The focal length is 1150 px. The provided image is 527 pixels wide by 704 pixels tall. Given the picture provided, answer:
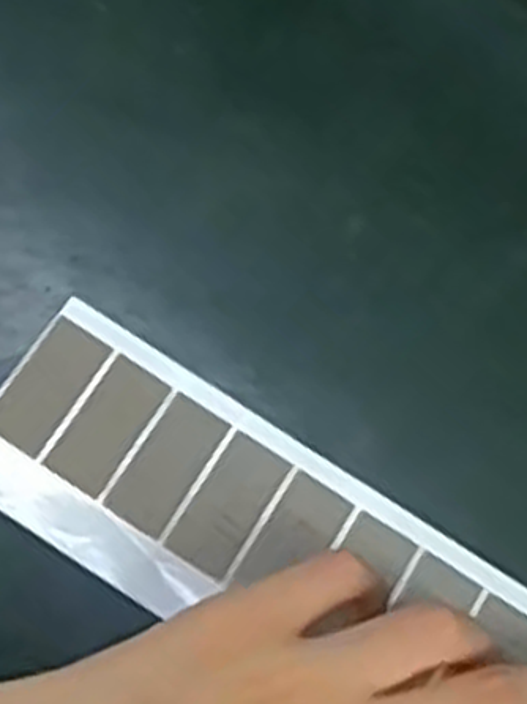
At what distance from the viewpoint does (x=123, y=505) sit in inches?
13.79

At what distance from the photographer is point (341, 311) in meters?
0.36

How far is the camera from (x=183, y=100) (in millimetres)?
381

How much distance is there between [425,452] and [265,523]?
0.05 meters

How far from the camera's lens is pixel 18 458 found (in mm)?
354

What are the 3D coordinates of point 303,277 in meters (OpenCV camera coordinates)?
(0.013, -0.024, 0.366)

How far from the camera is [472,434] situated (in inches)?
13.80

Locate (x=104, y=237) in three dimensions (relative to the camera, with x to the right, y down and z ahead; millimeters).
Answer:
(-51, -37, 372)

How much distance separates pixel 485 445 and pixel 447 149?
0.10m

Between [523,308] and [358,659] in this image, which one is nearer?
[358,659]

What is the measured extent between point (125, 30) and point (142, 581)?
18.1 cm

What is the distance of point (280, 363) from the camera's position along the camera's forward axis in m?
0.36

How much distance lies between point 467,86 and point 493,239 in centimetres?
5.5

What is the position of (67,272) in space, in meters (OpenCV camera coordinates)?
(-0.062, -0.025, 0.368)

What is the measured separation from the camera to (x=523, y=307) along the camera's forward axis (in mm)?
358

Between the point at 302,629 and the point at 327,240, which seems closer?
the point at 302,629

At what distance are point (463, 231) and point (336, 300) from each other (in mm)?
47

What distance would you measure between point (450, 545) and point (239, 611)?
0.08 m

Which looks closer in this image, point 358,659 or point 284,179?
point 358,659

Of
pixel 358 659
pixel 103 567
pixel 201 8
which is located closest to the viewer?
pixel 358 659

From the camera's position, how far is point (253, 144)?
14.87 inches

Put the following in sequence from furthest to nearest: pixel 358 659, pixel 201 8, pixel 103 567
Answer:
pixel 201 8, pixel 103 567, pixel 358 659

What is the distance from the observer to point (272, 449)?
1.155ft
